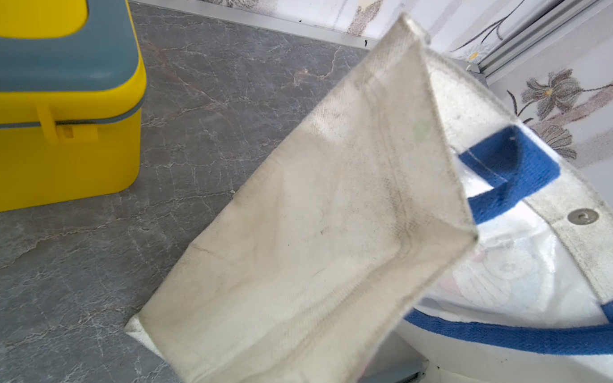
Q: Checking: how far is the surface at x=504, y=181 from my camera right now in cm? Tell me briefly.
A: Depth: 12.7 centimeters.
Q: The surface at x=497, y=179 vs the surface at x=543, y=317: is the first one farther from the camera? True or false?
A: false
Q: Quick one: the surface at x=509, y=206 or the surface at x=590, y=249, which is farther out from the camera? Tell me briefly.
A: The surface at x=590, y=249 is deeper.
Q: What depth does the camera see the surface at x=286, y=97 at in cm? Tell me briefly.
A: It's 34.2 centimeters away.
